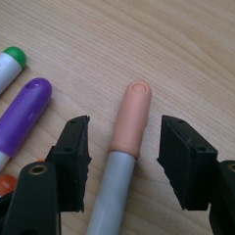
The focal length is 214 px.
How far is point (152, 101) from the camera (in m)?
0.138
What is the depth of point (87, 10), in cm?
16.4
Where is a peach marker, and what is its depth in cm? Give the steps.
Position in the image: (129, 147)
Edges: (109, 156), (134, 163)
Apparent size = sqrt((134 - 109)^2 + (163 - 156)^2) = 26 px
Physical size ≈ 1.4 cm
Depth = focal length * physical size / apparent size = 214 * 1.4 / 26 = 11.5 cm
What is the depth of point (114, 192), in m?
0.102
